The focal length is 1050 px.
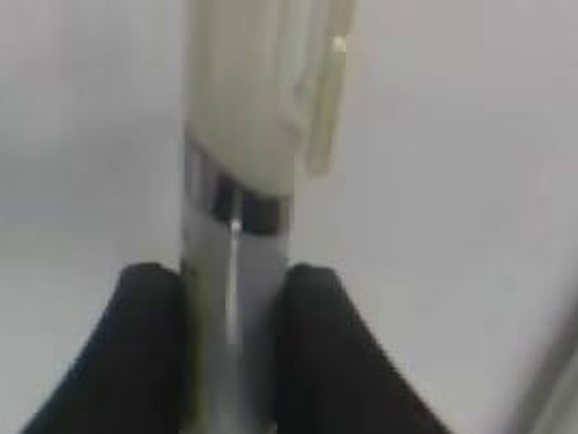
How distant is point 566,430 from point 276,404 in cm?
8.3

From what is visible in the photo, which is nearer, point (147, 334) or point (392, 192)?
point (147, 334)

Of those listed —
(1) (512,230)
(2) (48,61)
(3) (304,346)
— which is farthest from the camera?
(1) (512,230)

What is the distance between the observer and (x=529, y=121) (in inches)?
6.51

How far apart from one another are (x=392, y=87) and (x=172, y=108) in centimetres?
3.3

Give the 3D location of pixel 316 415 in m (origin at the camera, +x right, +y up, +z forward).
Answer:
(0.002, -0.016, 0.091)

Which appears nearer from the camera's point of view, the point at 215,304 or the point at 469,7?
the point at 215,304

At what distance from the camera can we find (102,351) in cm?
9.9

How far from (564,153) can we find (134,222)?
0.068 m

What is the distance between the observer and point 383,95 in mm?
161

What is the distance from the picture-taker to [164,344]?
0.101 meters

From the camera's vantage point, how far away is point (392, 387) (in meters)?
0.094

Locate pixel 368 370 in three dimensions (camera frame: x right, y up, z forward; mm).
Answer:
(7, -13, 97)

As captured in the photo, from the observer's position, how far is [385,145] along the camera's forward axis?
165 mm

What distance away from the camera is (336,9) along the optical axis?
0.153 metres

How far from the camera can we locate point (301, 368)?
0.324 ft

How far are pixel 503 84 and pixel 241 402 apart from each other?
0.071 m

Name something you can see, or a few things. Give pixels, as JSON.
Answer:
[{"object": "cream-barrelled pen", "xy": [252, 82]}]
